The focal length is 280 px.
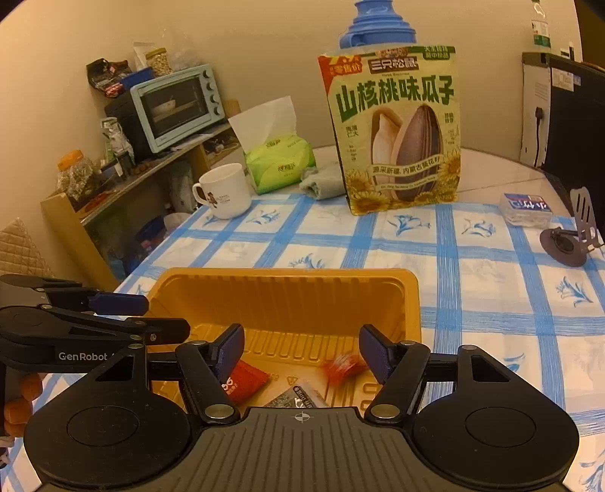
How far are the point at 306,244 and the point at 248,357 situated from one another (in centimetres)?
18.9

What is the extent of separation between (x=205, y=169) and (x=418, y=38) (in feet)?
3.242

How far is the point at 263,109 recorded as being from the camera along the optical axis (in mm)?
497

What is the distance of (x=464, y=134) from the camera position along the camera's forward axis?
33.86 inches

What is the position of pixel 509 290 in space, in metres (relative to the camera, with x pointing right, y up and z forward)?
(0.239, -0.033, 0.260)

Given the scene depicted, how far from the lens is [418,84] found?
29.8 cm

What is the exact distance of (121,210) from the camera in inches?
43.15

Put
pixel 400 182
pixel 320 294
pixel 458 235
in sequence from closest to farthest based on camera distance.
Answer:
pixel 320 294, pixel 458 235, pixel 400 182

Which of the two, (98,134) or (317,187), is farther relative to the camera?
(98,134)

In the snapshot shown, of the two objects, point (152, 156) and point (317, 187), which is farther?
point (152, 156)

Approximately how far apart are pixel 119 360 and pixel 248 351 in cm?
21.6

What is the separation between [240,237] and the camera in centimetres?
45.6

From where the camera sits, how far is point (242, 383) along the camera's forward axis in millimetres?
228

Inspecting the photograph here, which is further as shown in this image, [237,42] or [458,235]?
[237,42]

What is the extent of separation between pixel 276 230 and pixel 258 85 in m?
0.980

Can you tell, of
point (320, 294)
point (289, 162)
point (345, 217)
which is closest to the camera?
point (320, 294)

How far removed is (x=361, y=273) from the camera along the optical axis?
241 millimetres

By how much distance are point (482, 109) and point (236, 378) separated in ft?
3.631

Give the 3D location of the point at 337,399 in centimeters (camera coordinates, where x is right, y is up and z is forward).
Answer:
(3.0, -11.8, 22.1)

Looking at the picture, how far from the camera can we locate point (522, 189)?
40.9 cm

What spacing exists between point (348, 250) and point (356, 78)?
22.8 centimetres

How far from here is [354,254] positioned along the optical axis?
36.6cm

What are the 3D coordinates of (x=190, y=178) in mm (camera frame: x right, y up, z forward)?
(-481, 363, 1123)
